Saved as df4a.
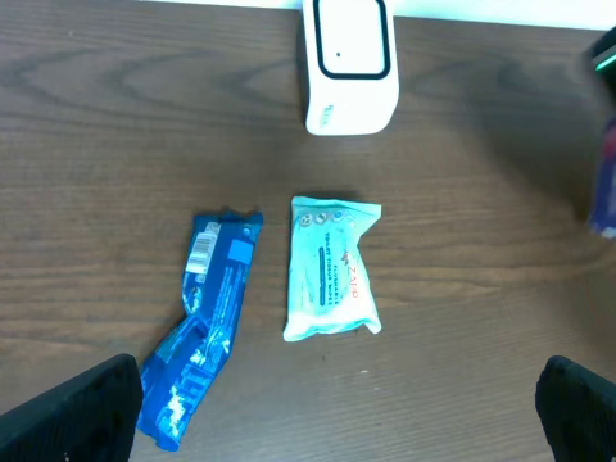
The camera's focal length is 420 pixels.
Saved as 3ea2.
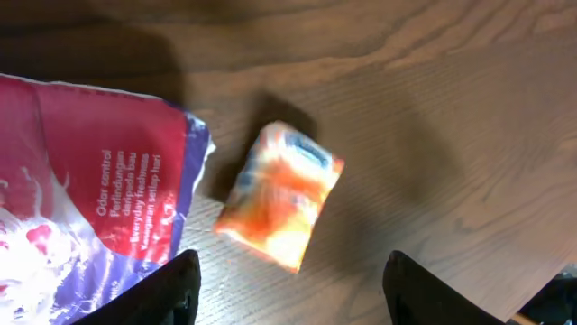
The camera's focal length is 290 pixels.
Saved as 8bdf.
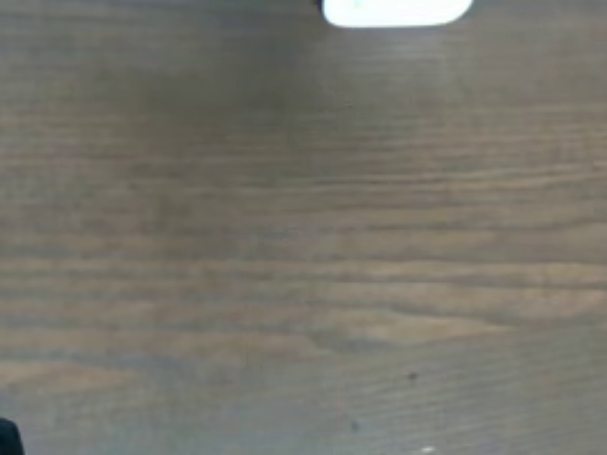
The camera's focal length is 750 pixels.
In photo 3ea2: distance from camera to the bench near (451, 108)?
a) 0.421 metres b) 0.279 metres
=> b
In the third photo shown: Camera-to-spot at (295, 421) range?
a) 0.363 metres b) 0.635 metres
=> a
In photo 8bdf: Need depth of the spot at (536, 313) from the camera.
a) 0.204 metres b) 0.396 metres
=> b
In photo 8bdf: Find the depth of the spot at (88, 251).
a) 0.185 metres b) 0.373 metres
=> b
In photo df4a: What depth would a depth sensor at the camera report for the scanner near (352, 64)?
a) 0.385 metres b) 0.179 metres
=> a
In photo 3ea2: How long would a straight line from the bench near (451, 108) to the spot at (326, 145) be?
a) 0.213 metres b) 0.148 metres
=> b
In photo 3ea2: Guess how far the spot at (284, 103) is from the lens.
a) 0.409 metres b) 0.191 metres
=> b
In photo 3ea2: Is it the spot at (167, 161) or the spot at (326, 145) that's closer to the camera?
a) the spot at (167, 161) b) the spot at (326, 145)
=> a
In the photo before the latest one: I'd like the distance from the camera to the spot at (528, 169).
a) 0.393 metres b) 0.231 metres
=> a
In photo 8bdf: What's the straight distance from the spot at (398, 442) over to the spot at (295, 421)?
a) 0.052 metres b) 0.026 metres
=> a
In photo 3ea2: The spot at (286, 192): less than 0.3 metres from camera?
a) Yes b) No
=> a
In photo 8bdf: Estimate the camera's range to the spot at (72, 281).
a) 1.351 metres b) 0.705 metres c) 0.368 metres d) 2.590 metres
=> c
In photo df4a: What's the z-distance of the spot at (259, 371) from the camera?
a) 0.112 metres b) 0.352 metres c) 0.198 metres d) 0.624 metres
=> b
